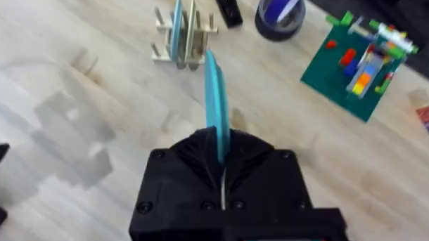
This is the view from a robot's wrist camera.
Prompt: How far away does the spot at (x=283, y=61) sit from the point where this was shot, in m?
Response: It's about 0.532 m away.

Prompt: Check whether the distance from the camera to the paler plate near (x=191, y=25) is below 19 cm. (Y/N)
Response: N

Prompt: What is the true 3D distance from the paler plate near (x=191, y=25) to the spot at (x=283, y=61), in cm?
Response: About 21.4 cm, straight-line.

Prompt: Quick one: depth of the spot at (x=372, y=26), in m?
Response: Looks like 0.449 m.

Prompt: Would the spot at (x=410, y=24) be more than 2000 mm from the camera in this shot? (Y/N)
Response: N

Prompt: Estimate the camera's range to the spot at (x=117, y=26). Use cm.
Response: Around 54.0 cm.

